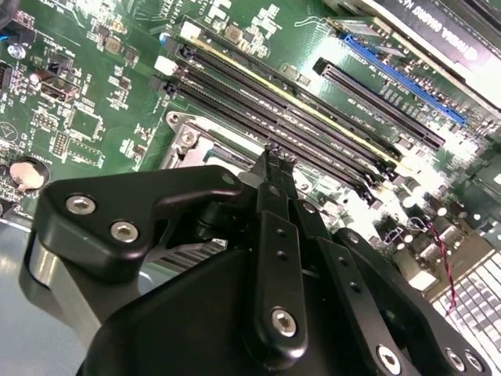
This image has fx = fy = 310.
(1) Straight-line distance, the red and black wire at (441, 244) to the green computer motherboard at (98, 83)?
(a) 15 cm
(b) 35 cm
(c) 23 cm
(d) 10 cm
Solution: (c) 23 cm
